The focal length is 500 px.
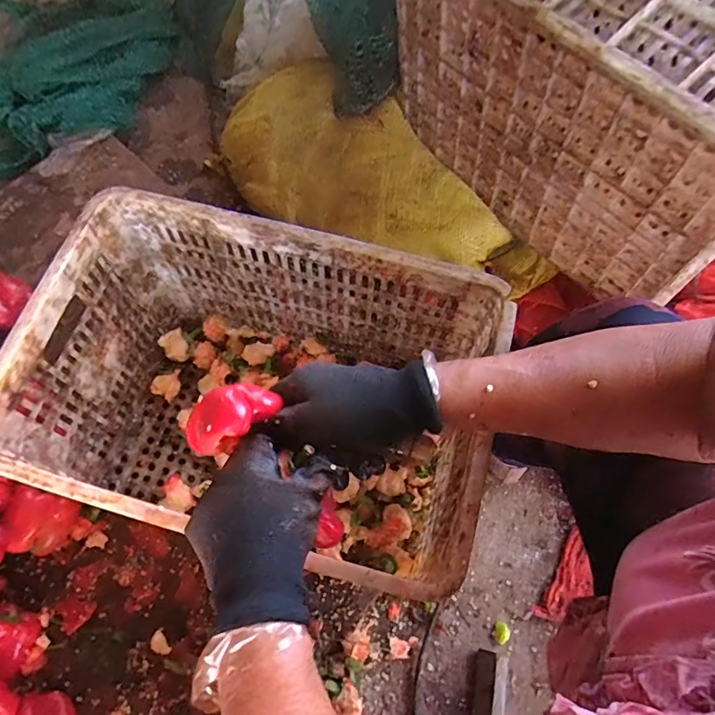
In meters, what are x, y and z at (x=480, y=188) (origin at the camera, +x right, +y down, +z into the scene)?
(0.201, -0.272, 0.847)

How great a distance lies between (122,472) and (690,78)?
833 mm

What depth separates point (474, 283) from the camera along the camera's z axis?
572 mm

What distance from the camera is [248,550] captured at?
0.920 feet

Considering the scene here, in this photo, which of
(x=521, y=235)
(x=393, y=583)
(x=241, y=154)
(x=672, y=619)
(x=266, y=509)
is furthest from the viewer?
(x=241, y=154)

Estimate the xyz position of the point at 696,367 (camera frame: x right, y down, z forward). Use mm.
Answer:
(201, 7, 299)

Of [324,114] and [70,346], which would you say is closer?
[70,346]

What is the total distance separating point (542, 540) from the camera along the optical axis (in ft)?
2.416

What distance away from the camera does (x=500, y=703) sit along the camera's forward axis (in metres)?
0.614

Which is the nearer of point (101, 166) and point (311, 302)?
point (311, 302)

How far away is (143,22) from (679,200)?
105.7 cm

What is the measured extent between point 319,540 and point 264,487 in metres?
0.067

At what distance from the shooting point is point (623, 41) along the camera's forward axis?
1.688 feet

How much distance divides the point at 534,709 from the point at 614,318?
56.2 cm

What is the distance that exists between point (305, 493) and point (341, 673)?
456mm

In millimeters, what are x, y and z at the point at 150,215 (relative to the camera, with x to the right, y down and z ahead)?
(-256, -172, 630)

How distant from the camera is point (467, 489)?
466 millimetres

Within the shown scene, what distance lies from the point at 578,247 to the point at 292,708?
0.700 metres

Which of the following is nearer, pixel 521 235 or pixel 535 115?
pixel 535 115

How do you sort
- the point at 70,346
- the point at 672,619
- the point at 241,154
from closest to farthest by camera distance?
the point at 672,619 → the point at 70,346 → the point at 241,154

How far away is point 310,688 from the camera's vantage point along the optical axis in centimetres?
25.0

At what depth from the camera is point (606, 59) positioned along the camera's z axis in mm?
508

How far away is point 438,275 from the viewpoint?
58.0 cm
